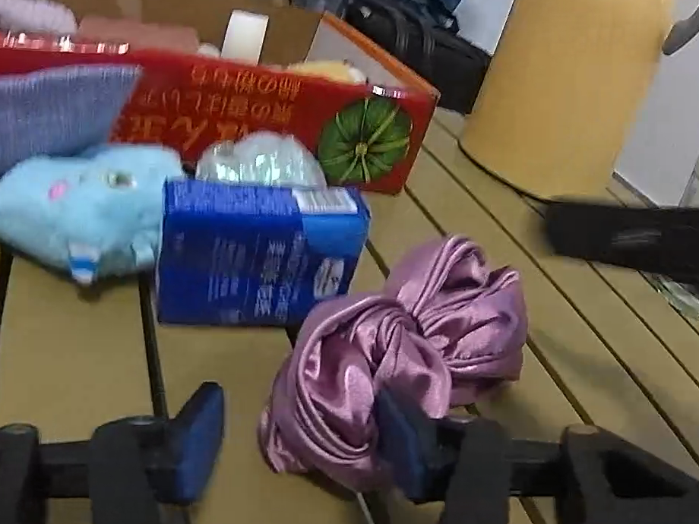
### I'd like to know the width of the blue tissue pack. Tell me briefly.
Something like 72 mm.

### How far off is the yellow thermos jug from whoever took this picture? Tell me briefly.
369 mm or so.

### How much is the distance from the yellow thermos jug seen at <588, 31> to the blue tissue pack seen at <246, 254>? Tell me briefly.
~338 mm

